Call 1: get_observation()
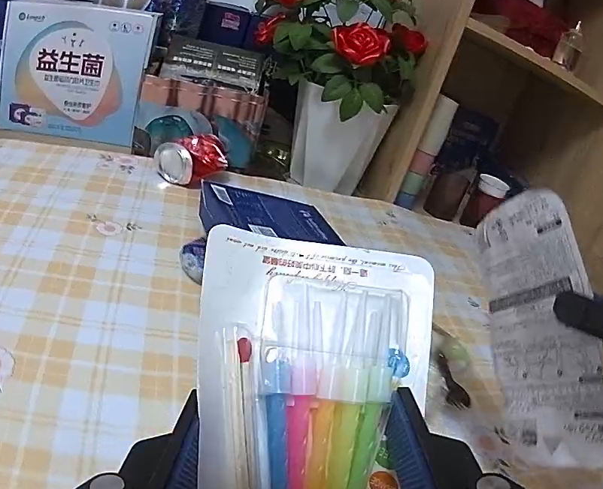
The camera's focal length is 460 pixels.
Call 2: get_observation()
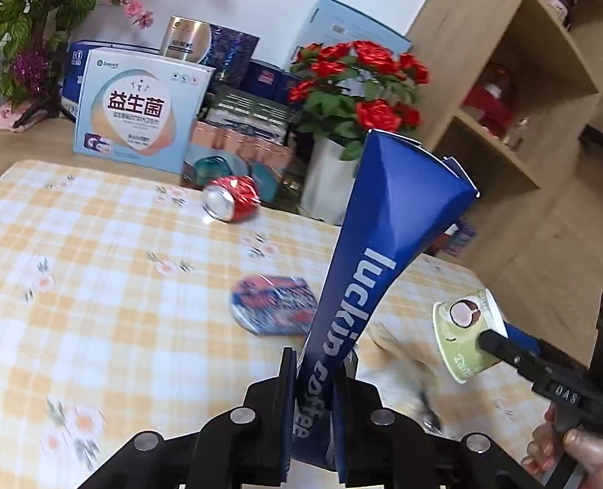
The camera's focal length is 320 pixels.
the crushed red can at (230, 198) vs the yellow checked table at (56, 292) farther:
The crushed red can.
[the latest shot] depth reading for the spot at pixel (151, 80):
50 cm.
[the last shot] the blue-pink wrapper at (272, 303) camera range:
39 cm.
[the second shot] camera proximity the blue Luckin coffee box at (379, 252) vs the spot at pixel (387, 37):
The blue Luckin coffee box at (379, 252).
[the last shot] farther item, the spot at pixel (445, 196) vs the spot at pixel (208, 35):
The spot at pixel (208, 35).
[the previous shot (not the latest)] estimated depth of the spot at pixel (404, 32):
69 cm.
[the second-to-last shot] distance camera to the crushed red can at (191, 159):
59 cm.
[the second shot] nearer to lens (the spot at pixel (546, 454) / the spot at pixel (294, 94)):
The spot at pixel (546, 454).
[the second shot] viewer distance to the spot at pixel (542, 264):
75 cm.
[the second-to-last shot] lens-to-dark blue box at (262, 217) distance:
49 cm.
